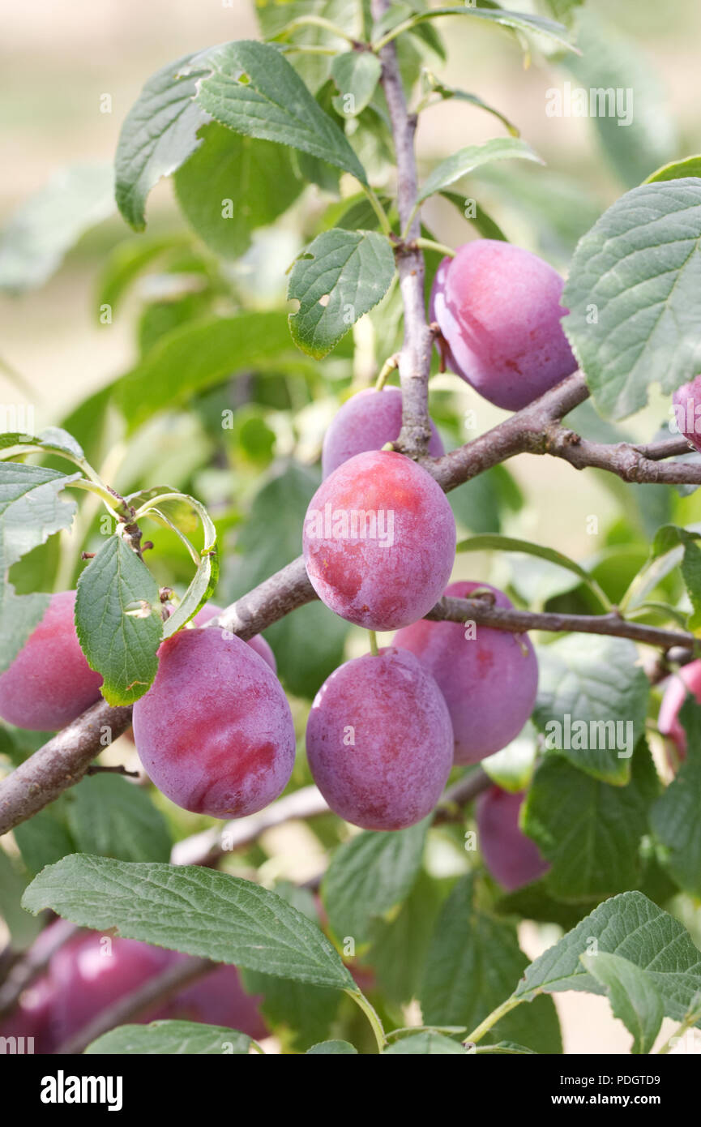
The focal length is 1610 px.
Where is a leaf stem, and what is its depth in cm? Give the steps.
Position in the image: (369, 1017)
Edge pixels: (354, 990), (384, 1045)
Span in the image = √((384 - 354)² + (1045 - 990)²) = 63 px
True span ≈ 1.5 cm
Depth = focal length · true span / span in the image = 1610 · 1.5 / 63 = 38.3 cm
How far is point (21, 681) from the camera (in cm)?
41.1
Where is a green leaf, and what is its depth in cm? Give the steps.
Position in the image: (196, 927)
Edge pixels: (38, 876), (348, 970)
Span in the image = √((348 - 38)² + (970 - 876)²) = 324 px
True span ≈ 7.5 cm
Depth = focal length · true span / span in the image = 1610 · 7.5 / 324 = 37.3 cm
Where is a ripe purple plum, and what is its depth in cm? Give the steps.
Position in the image: (214, 727)
Edge pixels: (187, 630), (241, 817)
Span in the image = √((241 - 187)² + (817 - 630)²) = 195 px
True span ≈ 4.7 cm
Depth = focal length · true span / span in the image = 1610 · 4.7 / 195 = 38.8 cm
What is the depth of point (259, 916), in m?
0.384
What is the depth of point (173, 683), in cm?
38.5
